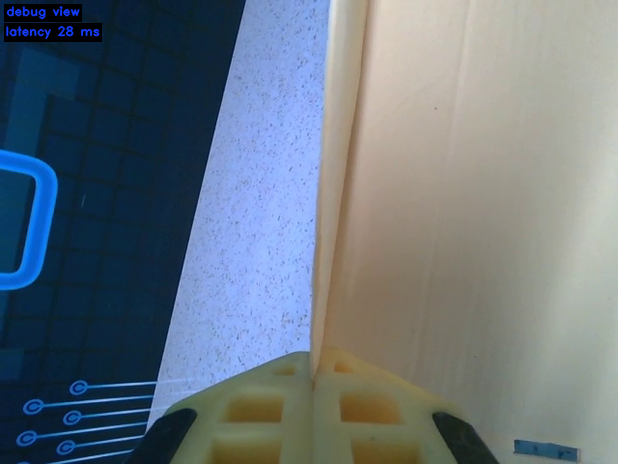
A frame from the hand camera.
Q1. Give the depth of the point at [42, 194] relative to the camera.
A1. 36.4 centimeters

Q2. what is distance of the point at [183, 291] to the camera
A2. 44.2 centimeters

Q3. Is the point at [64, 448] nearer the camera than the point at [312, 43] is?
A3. No

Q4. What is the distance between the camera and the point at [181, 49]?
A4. 40.3 centimeters

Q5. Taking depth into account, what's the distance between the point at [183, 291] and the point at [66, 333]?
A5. 12.8 centimeters

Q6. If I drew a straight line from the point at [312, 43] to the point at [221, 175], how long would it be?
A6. 16.9 centimeters

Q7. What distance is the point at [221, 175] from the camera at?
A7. 40.6 centimeters

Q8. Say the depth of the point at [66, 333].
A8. 40.1 centimeters

